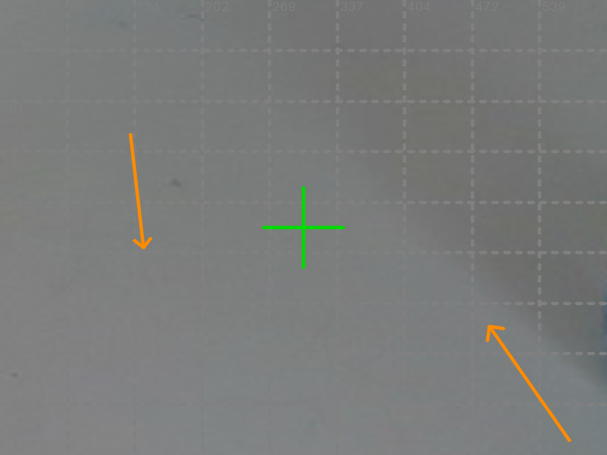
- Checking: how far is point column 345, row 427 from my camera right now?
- about 13.8 in
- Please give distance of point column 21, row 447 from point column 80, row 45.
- about 9.0 in
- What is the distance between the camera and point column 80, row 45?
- about 20.6 in
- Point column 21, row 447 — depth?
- about 13.3 in
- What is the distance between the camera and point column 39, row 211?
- about 16.7 in
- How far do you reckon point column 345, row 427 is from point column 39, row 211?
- about 5.3 in
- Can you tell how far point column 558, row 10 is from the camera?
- about 22.1 in
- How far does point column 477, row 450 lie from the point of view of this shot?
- about 13.7 in
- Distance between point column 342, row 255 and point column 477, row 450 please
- about 3.4 in
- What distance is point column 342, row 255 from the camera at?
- about 16.3 in
